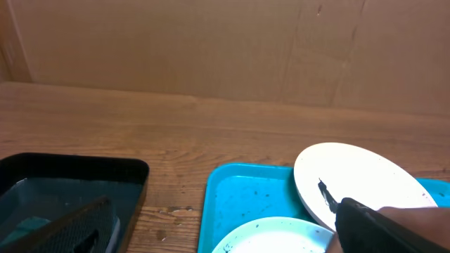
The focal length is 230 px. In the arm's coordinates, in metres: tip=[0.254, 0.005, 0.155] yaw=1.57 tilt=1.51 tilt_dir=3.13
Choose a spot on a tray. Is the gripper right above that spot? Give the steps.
Tray: at (239, 197)
Going straight down, the gripper lands: below the picture
Offset right in the picture ≈ 0.038 m
Offset up in the picture ≈ 0.161 m
Picture right, in the arm's axes = (cos(yaw), sin(yaw)) = (cos(1.57), sin(1.57)) = (0.001, 1.000)
Picture up, in the arm's axes = (-sin(yaw), cos(yaw)) = (-1.000, 0.001)
Move = offset right × picture right + offset up × picture up = 0.038 × (0.001, 1.000) + 0.161 × (-1.000, 0.001) = (-0.161, 0.038) m
Goal = tip + move = (0.254, 0.005) + (-0.161, 0.038) = (0.093, 0.043) m
Length of the move = √((-0.161)² + 0.038²) = 0.165 m
Lined up (within 0.02 m)? 0.165 ≥ 0.02, so no
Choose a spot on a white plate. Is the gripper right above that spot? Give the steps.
White plate: at (358, 183)
Going straight down, the gripper lands: below the picture
Offset right in the picture ≈ 0.223 m
Offset up in the picture ≈ 0.193 m
Picture right, in the arm's axes = (cos(yaw), sin(yaw)) = (cos(1.57), sin(1.57)) = (0.001, 1.000)
Picture up, in the arm's axes = (-sin(yaw), cos(yaw)) = (-1.000, 0.001)
Move = offset right × picture right + offset up × picture up = 0.223 × (0.001, 1.000) + 0.193 × (-1.000, 0.001) = (-0.193, 0.223) m
Goal = tip + move = (0.254, 0.005) + (-0.193, 0.223) = (0.061, 0.228) m
Length of the move = √((-0.193)² + 0.223²) = 0.295 m
Lined up (within 0.02 m)? 0.295 ≥ 0.02, so no
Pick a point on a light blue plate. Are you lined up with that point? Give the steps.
Light blue plate: at (273, 235)
Going straight down, the gripper lands: below the picture
Offset right in the picture ≈ 0.072 m
Offset up in the picture ≈ 0.096 m
Picture right, in the arm's axes = (cos(yaw), sin(yaw)) = (cos(1.57), sin(1.57)) = (0.001, 1.000)
Picture up, in the arm's axes = (-sin(yaw), cos(yaw)) = (-1.000, 0.001)
Move = offset right × picture right + offset up × picture up = 0.072 × (0.001, 1.000) + 0.096 × (-1.000, 0.001) = (-0.096, 0.072) m
Goal = tip + move = (0.254, 0.005) + (-0.096, 0.072) = (0.158, 0.077) m
Length of the move = √((-0.096)² + 0.072²) = 0.120 m
Lined up (within 0.02 m)? 0.120 ≥ 0.02, so no
